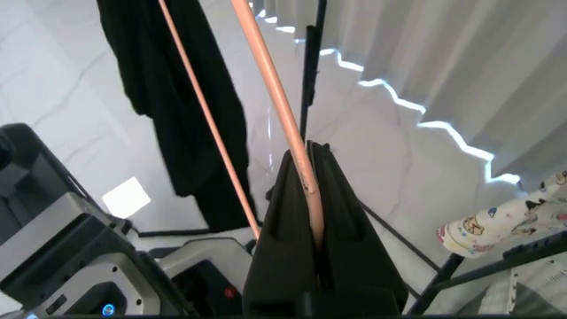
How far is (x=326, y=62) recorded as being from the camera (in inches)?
69.19

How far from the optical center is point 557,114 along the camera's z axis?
103.4 centimetres

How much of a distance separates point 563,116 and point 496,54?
1.058 ft

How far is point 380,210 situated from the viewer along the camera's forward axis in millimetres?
1265

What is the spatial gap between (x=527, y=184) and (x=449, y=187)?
325mm

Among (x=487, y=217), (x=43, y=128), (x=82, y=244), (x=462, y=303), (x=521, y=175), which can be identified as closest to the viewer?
(x=82, y=244)

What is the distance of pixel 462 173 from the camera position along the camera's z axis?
1355 mm

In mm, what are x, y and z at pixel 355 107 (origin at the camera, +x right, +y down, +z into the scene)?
(406, -280, 1583)

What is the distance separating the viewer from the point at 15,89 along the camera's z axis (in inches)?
66.17

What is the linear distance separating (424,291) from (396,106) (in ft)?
3.084

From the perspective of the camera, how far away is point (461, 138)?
1.430m

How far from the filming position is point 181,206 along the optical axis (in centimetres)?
127.4

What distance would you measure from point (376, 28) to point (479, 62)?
0.485 m

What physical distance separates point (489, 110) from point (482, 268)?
0.775 meters

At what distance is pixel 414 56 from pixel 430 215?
764mm

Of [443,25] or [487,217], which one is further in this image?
[443,25]

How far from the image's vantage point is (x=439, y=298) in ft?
3.538

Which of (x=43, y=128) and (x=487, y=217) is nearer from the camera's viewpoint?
(x=487, y=217)

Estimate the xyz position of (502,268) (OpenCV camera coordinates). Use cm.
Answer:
(56.2, 28.1, 71.7)

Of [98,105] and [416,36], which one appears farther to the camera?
[98,105]

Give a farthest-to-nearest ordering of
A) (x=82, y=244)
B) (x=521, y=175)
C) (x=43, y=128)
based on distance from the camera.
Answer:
(x=43, y=128) → (x=521, y=175) → (x=82, y=244)

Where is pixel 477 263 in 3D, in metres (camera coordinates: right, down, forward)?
(0.773, 0.419, 1.120)

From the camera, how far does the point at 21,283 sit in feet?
1.291
